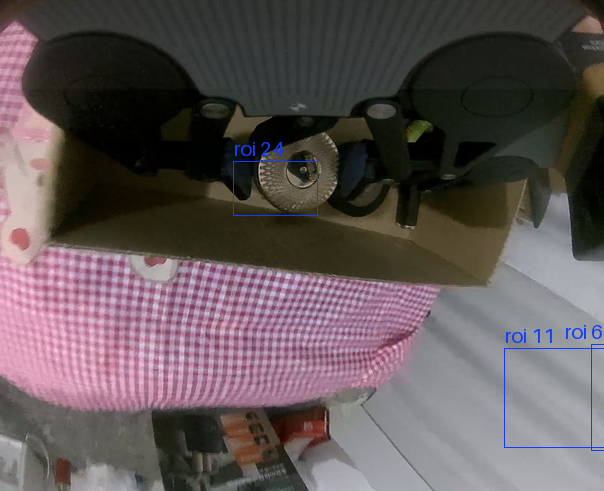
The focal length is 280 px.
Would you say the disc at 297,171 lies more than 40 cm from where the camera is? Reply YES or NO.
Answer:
NO
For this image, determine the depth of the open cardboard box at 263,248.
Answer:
About 13.6 cm
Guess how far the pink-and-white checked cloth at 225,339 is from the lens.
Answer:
About 26.6 cm
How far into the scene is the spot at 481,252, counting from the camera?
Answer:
About 22.7 cm
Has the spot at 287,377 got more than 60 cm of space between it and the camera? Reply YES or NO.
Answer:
NO
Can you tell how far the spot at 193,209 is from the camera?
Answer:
About 16.0 cm
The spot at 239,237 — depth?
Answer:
About 13.9 cm
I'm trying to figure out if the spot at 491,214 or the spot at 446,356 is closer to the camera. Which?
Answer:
The spot at 491,214
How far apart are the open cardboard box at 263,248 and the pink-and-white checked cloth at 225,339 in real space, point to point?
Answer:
About 16.4 cm
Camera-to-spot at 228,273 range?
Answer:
About 24.2 cm
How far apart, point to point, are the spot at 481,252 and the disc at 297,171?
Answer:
About 18.9 cm
